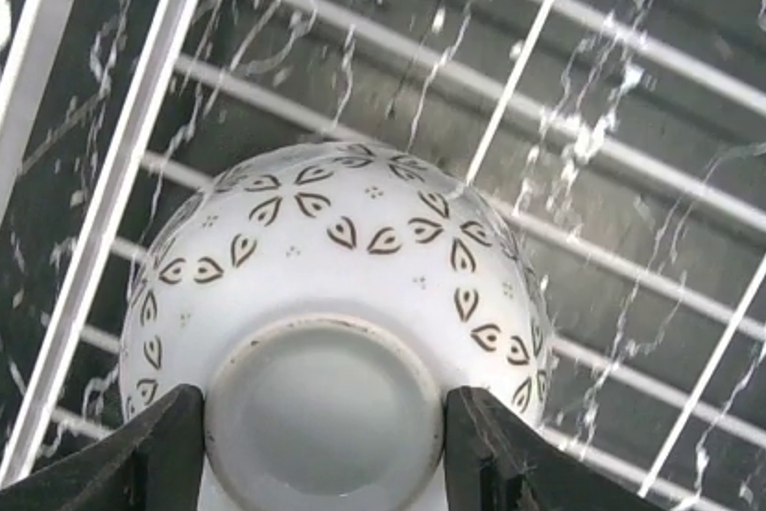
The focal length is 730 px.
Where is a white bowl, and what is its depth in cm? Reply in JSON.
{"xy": [340, 285], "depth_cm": 14.8}
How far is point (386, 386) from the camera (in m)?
0.14
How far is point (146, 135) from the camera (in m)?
0.23
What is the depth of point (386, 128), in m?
0.23
